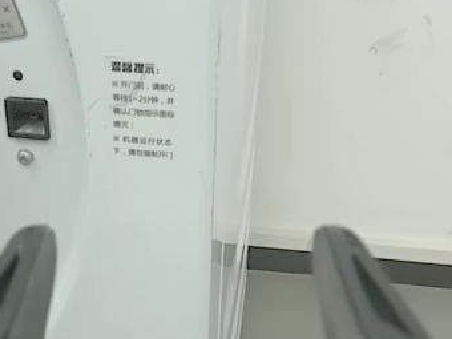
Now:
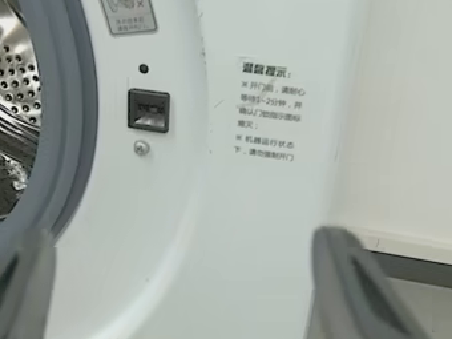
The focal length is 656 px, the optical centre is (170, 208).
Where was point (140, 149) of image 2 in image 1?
[24, 159]
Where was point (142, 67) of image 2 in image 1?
[16, 74]
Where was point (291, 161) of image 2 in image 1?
[171, 158]
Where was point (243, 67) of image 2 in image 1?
[112, 66]
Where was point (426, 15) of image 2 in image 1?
[332, 16]
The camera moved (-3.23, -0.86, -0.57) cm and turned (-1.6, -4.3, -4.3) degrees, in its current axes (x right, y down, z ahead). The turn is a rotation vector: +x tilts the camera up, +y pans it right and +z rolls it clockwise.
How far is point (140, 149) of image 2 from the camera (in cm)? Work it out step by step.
In image 1: (24, 159)
Lens distortion: small
With the camera's turn undone = (24, 159) rotated by (1.6, 4.3, 4.3) degrees = (79, 132)
Disparity in x = 79 − 140 = -61 px
Pixels from centre = 79 − 170 = -91 px
Depth = (focal length × move right − pixels from centre × move ahead) / disparity = (656 × (-3.23) − (-91) × (-0.57)) / (-61) = (-2118.88 − 51.87) / (-61) = -2170.75 / (-61) = 35.6 cm
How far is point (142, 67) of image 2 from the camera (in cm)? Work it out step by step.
In image 1: (16, 74)
Lens distortion: small
With the camera's turn undone = (16, 74) rotated by (1.6, 4.3, 4.3) degrees = (77, 48)
Disparity in x = 77 − 142 = -65 px
Pixels from centre = 77 − 170 = -93 px
Depth = (focal length × move right − pixels from centre × move ahead) / disparity = (656 × (-3.23) − (-93) × (-0.57)) / (-65) = (-2118.88 − 53.01) / (-65) = -2171.89 / (-65) = 33.4 cm
